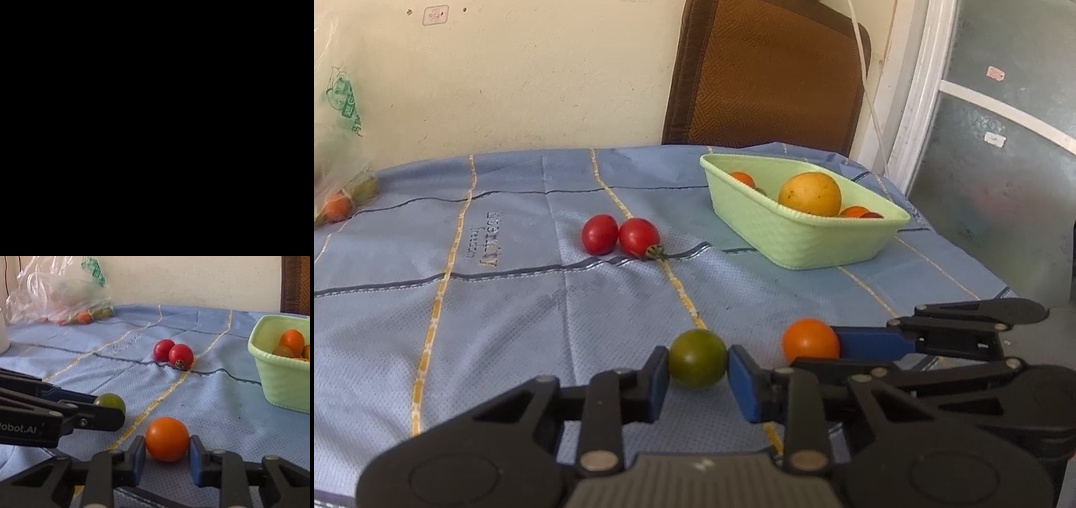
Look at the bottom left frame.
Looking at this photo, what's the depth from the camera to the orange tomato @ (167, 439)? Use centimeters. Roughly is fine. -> Roughly 14 cm
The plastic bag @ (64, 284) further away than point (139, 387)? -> Yes
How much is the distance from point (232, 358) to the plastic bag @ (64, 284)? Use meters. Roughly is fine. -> Roughly 0.42 m
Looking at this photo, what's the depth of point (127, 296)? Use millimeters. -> Roughly 577 mm
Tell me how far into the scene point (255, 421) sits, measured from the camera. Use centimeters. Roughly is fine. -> Roughly 18 cm
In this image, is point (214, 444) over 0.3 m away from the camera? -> No
